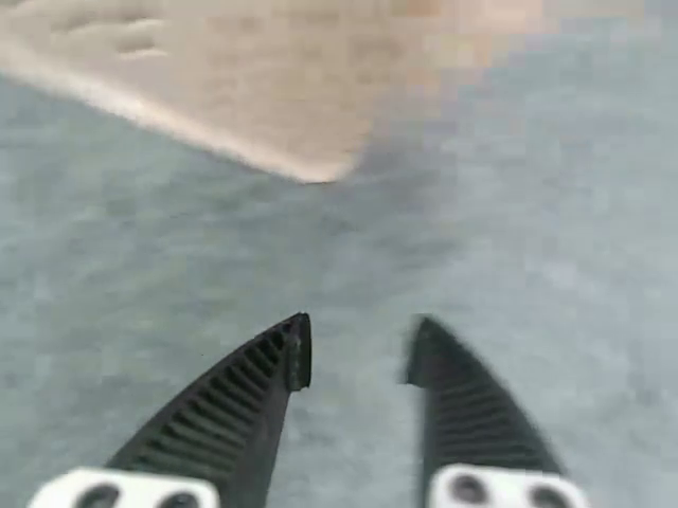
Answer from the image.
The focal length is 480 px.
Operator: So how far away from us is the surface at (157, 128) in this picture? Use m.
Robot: 0.184
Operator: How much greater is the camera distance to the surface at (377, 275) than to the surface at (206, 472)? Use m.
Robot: 0.126
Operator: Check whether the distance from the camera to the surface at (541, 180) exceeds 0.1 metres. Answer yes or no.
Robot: yes
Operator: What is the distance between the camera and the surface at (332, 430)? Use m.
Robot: 0.194
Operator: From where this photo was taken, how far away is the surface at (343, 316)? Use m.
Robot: 0.200
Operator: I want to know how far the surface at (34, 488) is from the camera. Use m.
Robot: 0.160
